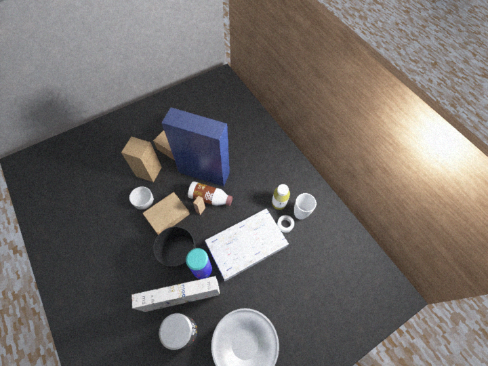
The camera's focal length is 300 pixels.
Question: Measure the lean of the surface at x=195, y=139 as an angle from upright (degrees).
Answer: 0

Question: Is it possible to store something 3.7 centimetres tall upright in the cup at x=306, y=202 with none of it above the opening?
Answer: yes

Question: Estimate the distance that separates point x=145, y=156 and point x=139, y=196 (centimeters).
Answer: 14.8

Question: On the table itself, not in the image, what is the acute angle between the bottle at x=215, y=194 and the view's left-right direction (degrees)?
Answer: 17

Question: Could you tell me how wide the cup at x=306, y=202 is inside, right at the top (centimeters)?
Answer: 5.4

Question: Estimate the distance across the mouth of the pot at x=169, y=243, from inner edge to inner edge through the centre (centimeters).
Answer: 10.4

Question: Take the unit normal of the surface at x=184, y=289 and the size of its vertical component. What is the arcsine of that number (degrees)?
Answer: 90

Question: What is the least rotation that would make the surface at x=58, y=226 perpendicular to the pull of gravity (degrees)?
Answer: 0

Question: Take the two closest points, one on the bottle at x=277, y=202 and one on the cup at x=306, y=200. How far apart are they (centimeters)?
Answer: 2.3

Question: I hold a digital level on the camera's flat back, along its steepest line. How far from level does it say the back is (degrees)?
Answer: 27

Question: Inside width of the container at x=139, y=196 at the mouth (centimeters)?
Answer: 6.2

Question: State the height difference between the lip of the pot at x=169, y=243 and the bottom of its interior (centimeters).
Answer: 7.0

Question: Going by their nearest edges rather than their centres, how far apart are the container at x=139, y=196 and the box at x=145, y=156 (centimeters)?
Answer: 3.4

